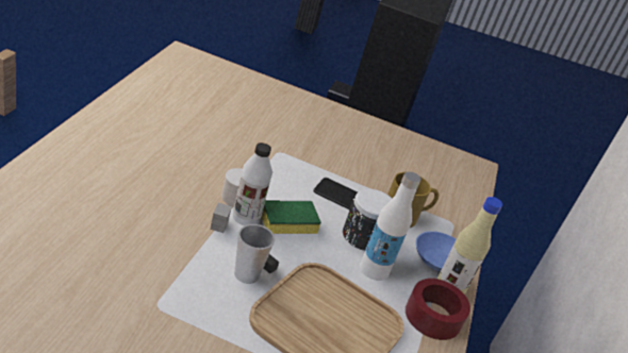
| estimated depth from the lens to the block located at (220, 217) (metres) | 1.32 |
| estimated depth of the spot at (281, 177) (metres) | 1.54 |
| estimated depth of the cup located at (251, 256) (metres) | 1.20 |
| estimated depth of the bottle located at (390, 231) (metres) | 1.27 |
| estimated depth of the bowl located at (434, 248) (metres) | 1.46 |
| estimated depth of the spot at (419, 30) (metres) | 2.37 |
